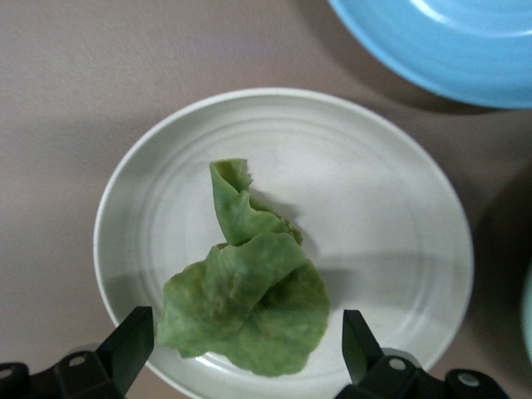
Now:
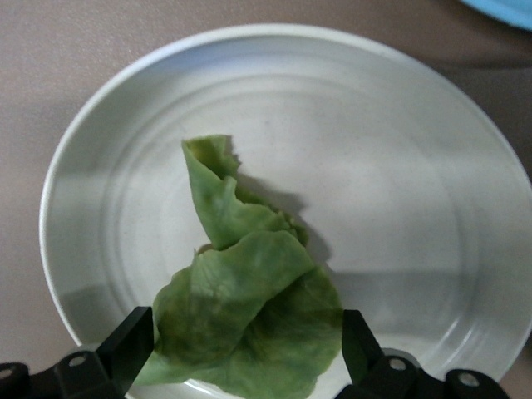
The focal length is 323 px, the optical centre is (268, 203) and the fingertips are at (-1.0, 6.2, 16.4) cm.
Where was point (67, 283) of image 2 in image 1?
[109, 272]
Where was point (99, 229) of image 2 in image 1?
[136, 231]
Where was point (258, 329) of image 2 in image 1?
[260, 310]
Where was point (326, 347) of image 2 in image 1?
[315, 327]
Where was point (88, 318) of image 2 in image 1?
[122, 300]
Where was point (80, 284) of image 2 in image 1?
[118, 273]
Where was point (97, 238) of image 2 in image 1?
[134, 238]
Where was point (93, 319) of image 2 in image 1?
[125, 300]
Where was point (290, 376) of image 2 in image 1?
[287, 350]
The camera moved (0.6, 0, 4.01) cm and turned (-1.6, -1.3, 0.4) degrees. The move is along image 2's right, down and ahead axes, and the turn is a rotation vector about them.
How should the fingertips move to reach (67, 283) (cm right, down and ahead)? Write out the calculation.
Match in image 1: (109, 272)
Lens distortion: small
Corrected for the turn = (109, 272) rotated by (1.6, 1.3, -0.4) degrees = (119, 263)
Parallax in x = 119 - 67 = 52 px
Pixels from centre = 119 - 268 = -149 px
Depth = (focal length · move right - pixels from centre · move ahead) / parallax = (323 · 0.6 - (-149) · 4.01) / 52 = (193.8 - (-597.49)) / 52 = 791.29 / 52 = 15.2 cm
Right of the camera = (x - centre x) · depth / focal length = (67 - 268) · 15.2 / 323 = -9.5 cm
Down from the camera = (y - centre y) · depth / focal length = (283 - 203) · 15.2 / 323 = 3.8 cm
From the fingertips = (right, down, depth) - fingertips = (-9.5, 3.8, 15.2) - (-1.0, 6.2, 16.4) = (-8.5, -2.4, -1.2) cm
Is that point where the fingertips would close? no
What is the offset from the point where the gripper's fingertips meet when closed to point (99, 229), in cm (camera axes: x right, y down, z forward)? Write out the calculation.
Match in image 1: (136, 231)
Lens distortion: small
Corrected for the turn = (136, 231) rotated by (1.6, 1.3, -0.4) degrees = (145, 223)
Parallax in x = 145 - 99 = 46 px
Pixels from centre = 145 - 268 = -123 px
Depth = (focal length · move right - pixels from centre · move ahead) / parallax = (323 · 0.6 - (-123) · 4.01) / 46 = (193.8 - (-493.23)) / 46 = 687.03 / 46 = 14.9 cm
Right of the camera = (x - centre x) · depth / focal length = (99 - 268) · 14.9 / 323 = -7.8 cm
Down from the camera = (y - centre y) · depth / focal length = (229 - 203) · 14.9 / 323 = 1.2 cm
From the fingertips = (right, down, depth) - fingertips = (-7.8, 1.2, 14.9) - (-1.0, 6.2, 16.4) = (-6.8, -5.0, -1.5) cm
Is that point where the fingertips would close? no
